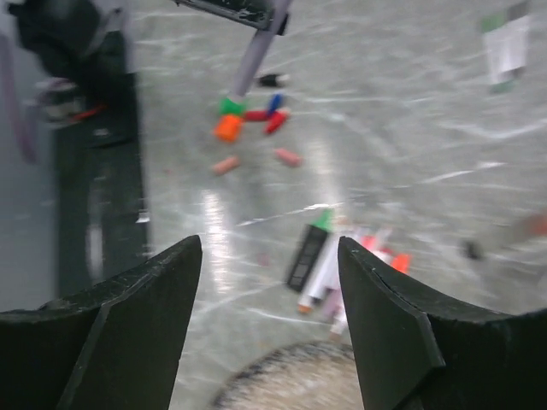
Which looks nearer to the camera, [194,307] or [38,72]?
[194,307]

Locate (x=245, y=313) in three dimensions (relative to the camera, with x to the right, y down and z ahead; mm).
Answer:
(-37, 121, 367)

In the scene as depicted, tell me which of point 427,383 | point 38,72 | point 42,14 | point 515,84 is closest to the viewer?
point 427,383

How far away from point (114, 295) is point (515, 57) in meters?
0.537

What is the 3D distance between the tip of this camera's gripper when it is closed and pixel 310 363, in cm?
23.4

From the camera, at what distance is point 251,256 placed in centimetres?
38.7

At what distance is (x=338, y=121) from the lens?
434 mm

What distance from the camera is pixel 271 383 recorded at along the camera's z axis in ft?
1.088

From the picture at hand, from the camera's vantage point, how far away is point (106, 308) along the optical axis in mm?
73

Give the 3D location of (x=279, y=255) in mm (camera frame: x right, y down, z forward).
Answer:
(0, 60, 384)

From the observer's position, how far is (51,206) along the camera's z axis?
43.1cm

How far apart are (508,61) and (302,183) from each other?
1.031ft

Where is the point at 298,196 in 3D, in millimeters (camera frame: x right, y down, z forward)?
(23, -9, 406)

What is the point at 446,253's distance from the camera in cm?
36.6

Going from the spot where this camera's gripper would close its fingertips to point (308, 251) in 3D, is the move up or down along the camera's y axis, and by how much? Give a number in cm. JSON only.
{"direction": "down", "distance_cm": 3.4}

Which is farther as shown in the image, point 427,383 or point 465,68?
point 465,68

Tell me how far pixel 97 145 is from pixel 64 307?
1.441 feet

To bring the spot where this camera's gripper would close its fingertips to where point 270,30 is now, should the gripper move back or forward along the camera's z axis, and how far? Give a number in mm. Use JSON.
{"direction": "forward", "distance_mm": 37}

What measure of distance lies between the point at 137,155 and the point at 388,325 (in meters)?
0.434

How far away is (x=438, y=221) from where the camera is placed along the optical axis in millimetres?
378

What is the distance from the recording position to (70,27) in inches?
14.27

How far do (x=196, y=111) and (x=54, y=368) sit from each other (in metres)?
0.439

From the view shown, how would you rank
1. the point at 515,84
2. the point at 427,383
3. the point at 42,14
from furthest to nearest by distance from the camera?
1. the point at 515,84
2. the point at 42,14
3. the point at 427,383

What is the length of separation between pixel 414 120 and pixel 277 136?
0.576ft

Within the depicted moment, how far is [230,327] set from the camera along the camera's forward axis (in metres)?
0.363

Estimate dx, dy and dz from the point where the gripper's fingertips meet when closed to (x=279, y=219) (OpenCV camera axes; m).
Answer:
(0.004, 0.000, 0.249)
